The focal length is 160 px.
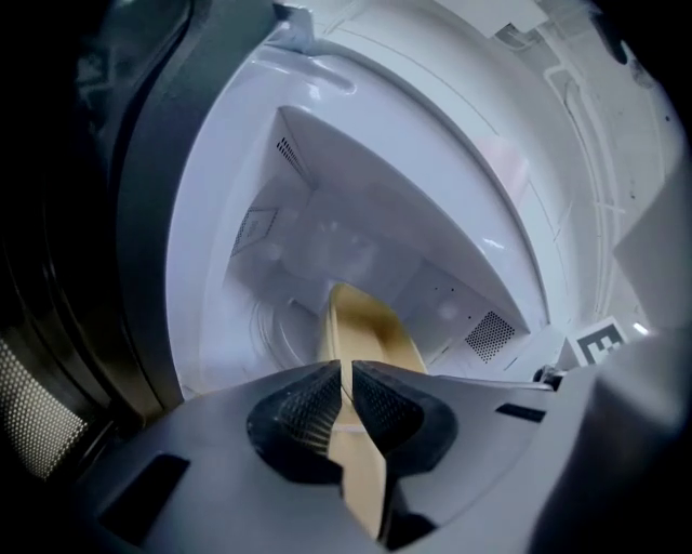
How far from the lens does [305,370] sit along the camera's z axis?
3.43 inches

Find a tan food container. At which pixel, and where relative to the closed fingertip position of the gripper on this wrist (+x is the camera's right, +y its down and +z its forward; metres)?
(367, 326), offset (0.020, 0.010, 0.099)

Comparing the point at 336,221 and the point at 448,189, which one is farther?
the point at 336,221

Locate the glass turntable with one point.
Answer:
[276, 324]

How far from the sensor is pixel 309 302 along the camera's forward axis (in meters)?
0.299

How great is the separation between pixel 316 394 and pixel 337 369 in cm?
2.7

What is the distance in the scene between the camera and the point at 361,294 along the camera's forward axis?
0.723 feet

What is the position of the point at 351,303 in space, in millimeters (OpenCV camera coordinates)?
(8, 33, 209)

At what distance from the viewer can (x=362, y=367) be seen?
0.311 ft

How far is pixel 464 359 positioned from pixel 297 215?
379mm

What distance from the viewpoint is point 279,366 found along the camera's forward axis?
162mm

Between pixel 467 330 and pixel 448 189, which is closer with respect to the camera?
pixel 448 189

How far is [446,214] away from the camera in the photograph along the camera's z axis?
6.1 cm

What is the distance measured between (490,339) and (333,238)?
0.323 meters

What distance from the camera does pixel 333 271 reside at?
1.168 ft

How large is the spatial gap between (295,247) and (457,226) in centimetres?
30.6

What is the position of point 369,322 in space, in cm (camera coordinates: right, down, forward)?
(3.1, 6.1, 21.5)

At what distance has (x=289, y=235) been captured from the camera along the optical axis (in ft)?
1.019

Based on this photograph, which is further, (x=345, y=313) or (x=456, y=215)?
(x=345, y=313)
